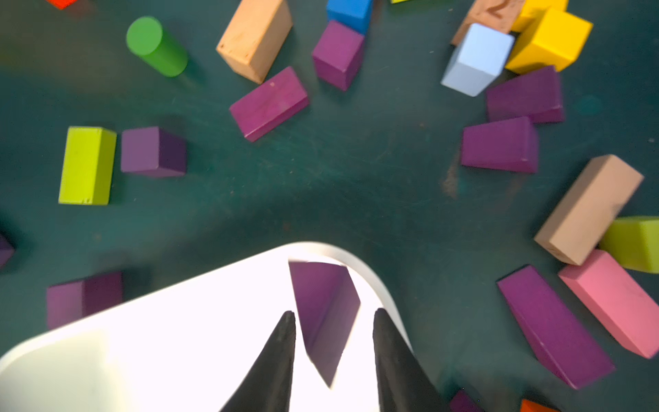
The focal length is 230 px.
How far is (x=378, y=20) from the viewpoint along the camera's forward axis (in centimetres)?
20.1

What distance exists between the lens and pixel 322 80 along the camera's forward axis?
20.0 cm

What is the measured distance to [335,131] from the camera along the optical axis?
0.637 ft

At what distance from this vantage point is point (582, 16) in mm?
190

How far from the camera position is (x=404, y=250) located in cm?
18.1

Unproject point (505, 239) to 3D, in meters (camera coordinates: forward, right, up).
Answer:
(0.178, 0.136, -0.031)

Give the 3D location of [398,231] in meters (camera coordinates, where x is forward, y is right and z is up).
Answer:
(0.183, 0.055, -0.027)

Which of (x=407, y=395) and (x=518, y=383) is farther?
(x=518, y=383)

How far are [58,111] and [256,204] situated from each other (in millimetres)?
207

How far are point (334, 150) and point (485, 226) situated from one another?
0.430 ft

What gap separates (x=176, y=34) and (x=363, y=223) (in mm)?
234

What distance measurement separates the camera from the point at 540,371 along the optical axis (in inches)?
6.60

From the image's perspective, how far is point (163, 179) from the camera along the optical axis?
0.200m

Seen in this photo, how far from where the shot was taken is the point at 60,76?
21.6cm

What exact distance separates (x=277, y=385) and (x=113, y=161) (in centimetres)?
23.3

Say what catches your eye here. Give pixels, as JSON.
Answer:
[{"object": "purple wedge", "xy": [326, 300]}, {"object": "pink block", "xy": [613, 303]}]
